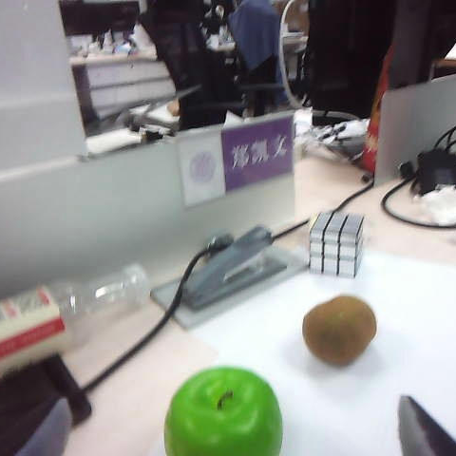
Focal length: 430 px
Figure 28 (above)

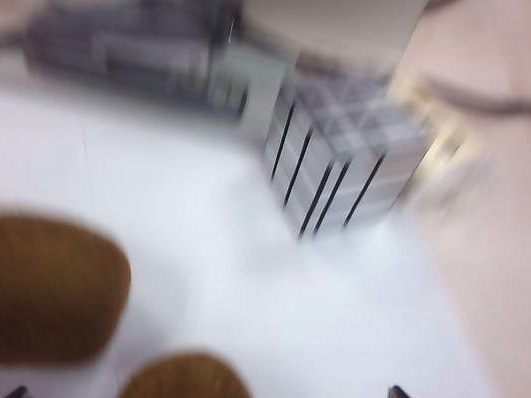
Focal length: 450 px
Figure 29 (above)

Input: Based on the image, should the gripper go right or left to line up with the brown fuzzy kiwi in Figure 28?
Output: right
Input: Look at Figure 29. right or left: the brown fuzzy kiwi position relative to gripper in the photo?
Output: left
